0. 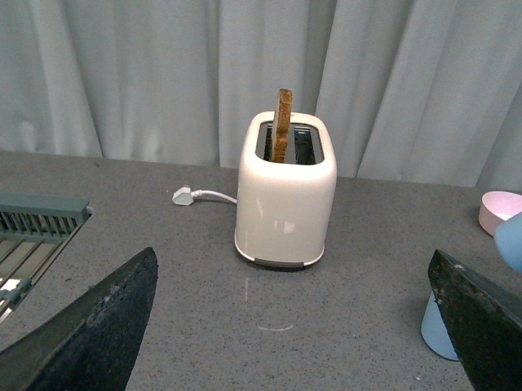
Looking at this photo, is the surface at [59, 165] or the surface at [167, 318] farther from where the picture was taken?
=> surface at [59, 165]
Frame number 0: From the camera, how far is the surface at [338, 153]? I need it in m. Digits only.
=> 0.700
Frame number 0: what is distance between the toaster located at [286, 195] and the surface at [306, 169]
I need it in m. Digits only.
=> 0.040
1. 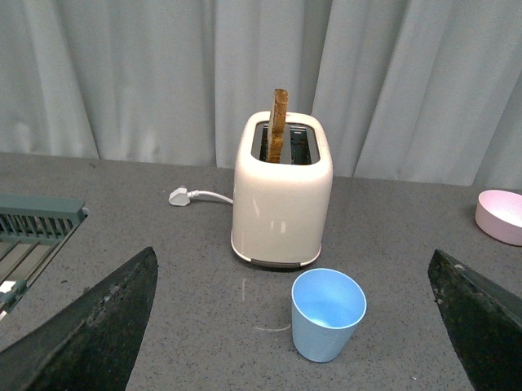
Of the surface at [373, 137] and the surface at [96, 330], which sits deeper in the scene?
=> surface at [373, 137]
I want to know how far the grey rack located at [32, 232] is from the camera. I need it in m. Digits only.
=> 0.603
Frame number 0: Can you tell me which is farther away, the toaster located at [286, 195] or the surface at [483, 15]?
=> surface at [483, 15]
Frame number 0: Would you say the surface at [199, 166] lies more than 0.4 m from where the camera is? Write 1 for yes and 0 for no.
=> 1
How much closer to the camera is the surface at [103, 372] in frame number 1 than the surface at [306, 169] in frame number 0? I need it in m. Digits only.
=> 0.324
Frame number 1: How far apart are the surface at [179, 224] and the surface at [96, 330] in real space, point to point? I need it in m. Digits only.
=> 0.499
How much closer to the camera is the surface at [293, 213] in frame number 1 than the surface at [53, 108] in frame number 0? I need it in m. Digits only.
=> 0.263
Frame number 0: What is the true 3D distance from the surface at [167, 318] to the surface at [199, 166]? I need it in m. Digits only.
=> 0.399
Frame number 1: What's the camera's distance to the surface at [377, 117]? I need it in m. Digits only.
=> 0.635
